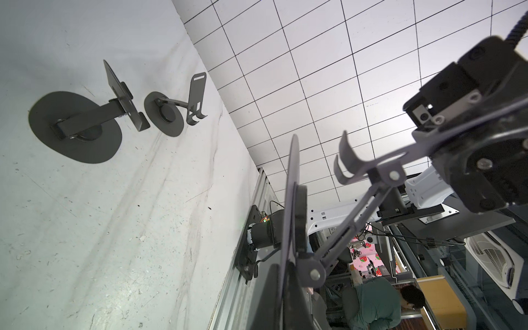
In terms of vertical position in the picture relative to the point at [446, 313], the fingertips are further up.
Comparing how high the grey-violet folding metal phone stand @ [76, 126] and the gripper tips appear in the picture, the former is higher.
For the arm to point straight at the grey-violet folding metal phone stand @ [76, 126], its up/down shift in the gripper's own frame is 3 cm up.
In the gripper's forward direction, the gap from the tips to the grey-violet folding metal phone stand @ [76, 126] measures 14 cm.
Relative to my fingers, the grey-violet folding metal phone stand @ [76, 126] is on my left.
